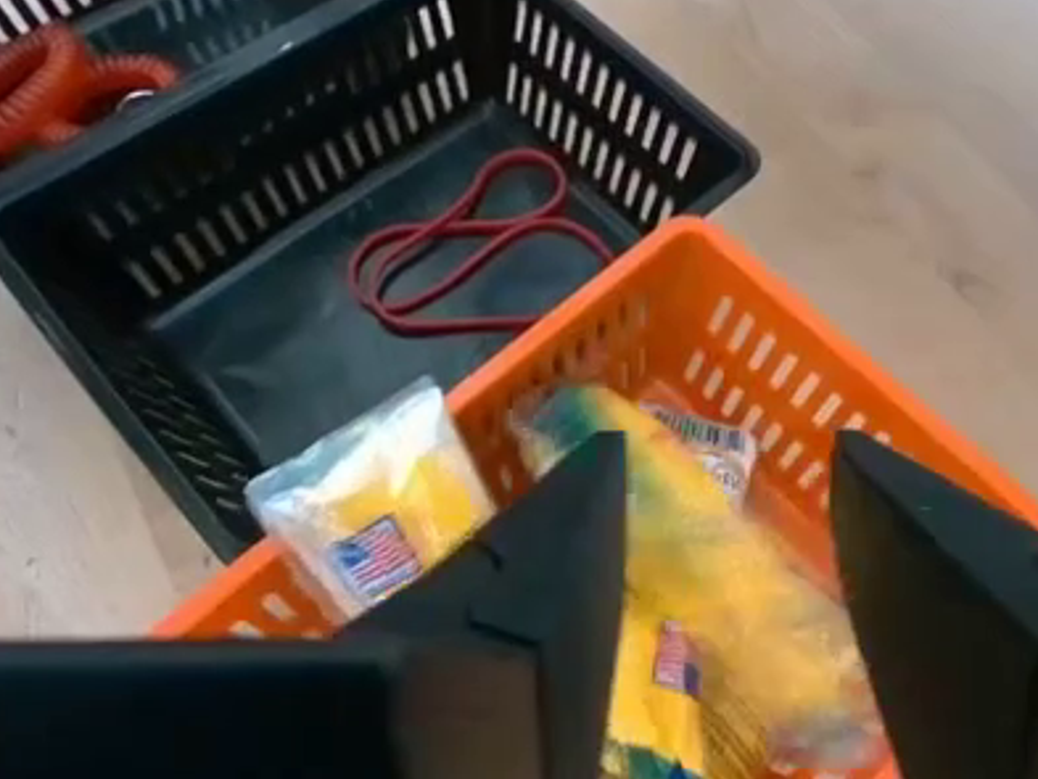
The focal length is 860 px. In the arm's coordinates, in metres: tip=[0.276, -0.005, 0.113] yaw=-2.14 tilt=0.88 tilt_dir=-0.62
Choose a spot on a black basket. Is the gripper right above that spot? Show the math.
Black basket: pixel (173, 252)
Going straight down, the gripper lands at: (674, 593)
Error right in the picture ≈ -0.134 m
Error up in the picture ≈ 0.092 m
Picture right, in the arm's axes = (cos(yaw), sin(yaw)) = (cos(-2.14), sin(-2.14)) = (-0.539, -0.842)
Picture up, in the arm's axes = (-sin(yaw), cos(yaw)) = (0.842, -0.539)
Move = error right × picture right + error up × picture up = -0.134 × (-0.539, -0.842) + 0.092 × (0.842, -0.539) = (0.150, 0.063) m
New position = tip + move = (0.276, -0.005) + (0.150, 0.063) = (0.426, 0.058) m
Length of the move = √(0.150² + 0.063²) = 0.163 m
Lined up (within 0.02 m)? 0.163 ≥ 0.02, so no
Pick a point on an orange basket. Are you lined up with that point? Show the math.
Orange basket: pixel (688, 323)
Going straight down, the gripper lands at: (674, 593)
Error right in the picture ≈ 0.006 m
Error up in the picture ≈ 0.070 m
Picture right, in the arm's axes = (cos(yaw), sin(yaw)) = (cos(-2.14), sin(-2.14)) = (-0.539, -0.842)
Picture up, in the arm's axes = (-sin(yaw), cos(yaw)) = (0.842, -0.539)
Move = error right × picture right + error up × picture up = 0.006 × (-0.539, -0.842) + 0.070 × (0.842, -0.539) = (0.056, -0.043) m
New position = tip + move = (0.276, -0.005) + (0.056, -0.043) = (0.332, -0.048) m
Length of the move = √(0.056² + (-0.043)²) = 0.071 m
Lined up (within 0.02 m)? 0.071 ≥ 0.02, so no
